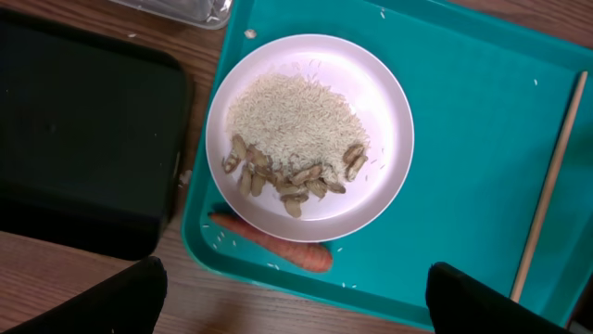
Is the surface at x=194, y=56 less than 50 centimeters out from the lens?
yes
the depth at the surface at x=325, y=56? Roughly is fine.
27 centimeters
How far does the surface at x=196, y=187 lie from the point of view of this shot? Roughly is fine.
29 centimeters
